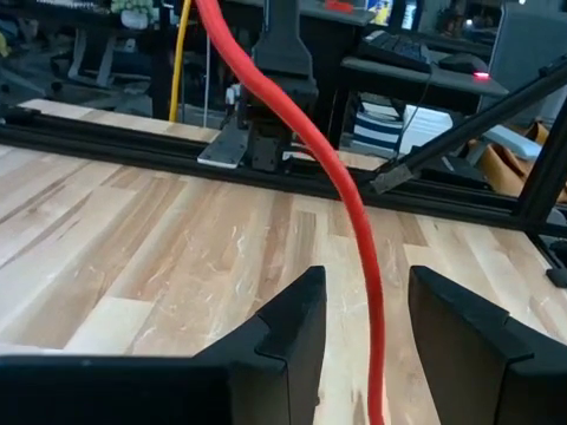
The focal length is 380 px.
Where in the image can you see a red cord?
[344,190]

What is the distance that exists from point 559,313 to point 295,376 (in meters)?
0.404

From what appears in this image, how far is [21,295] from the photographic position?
30.2 cm

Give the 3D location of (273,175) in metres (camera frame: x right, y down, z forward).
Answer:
(-0.012, -0.048, 0.499)

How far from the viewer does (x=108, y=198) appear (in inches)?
17.08

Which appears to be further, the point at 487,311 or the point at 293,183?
the point at 293,183

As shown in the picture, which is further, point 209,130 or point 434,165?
point 209,130

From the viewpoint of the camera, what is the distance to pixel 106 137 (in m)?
0.547

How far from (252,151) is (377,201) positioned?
0.173m

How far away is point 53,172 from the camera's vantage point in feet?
1.546

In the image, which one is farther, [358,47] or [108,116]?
[358,47]

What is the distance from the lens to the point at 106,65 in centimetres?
249.8

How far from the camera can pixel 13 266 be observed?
32.9 cm

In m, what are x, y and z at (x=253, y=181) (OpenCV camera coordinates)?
(-0.037, -0.040, 0.501)

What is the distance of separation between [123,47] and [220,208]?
2.478 meters

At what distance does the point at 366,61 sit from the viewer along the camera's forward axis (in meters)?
0.815

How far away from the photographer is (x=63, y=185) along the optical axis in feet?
1.467

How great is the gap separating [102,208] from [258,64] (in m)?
0.224
